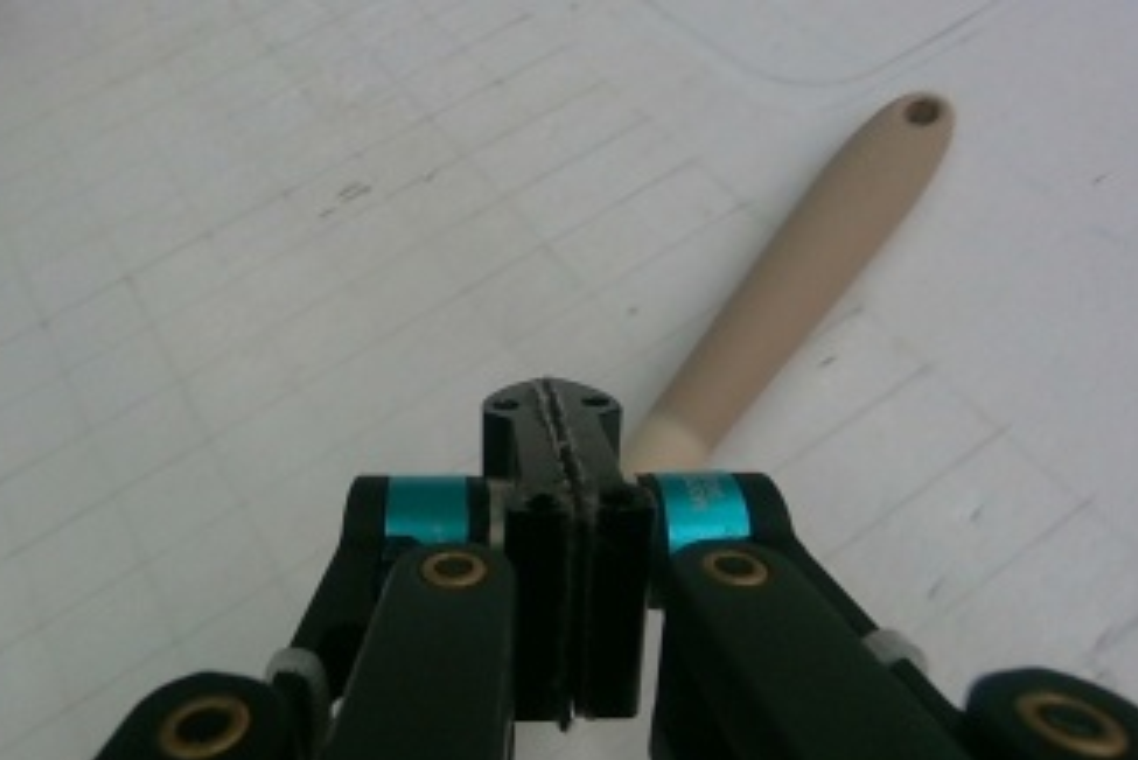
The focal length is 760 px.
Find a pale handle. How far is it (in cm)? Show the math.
Pixel: (849, 211)
Edge pixels: (758, 263), (821, 313)
Apparent span = sqrt((821 - 758)**2 + (313 - 263)**2) = 80 px
Physical span ~ 1.8 cm
Depth = focal length * physical span / apparent span = 760 * 1.8 / 80 = 17.1 cm
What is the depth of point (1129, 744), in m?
0.050
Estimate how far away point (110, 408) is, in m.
0.183
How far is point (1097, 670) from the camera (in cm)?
13.4
